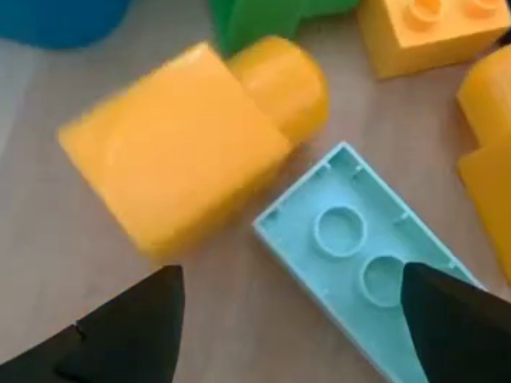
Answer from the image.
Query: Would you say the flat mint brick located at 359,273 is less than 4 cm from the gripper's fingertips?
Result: Yep.
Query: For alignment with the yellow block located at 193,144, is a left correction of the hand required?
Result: Yep.
